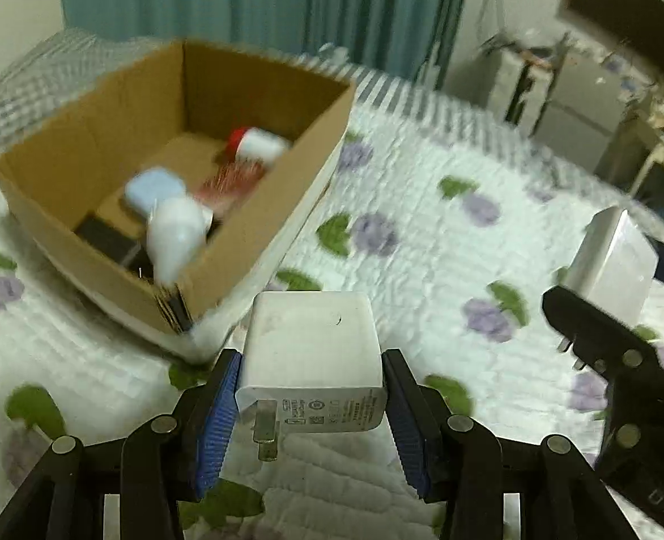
Q: Depth estimate for pixel [191, 9], please.
1: 0.676 m
2: 0.992 m
3: 0.460 m
A: 2
Q: Which is further off, pixel [148, 67] or pixel [41, 342]?
1: pixel [41, 342]
2: pixel [148, 67]
A: 2
Q: I want to know how far pixel [526, 117] is from the camera.
1: 6.277 m
2: 0.632 m
3: 2.920 m
4: 1.358 m
A: 4
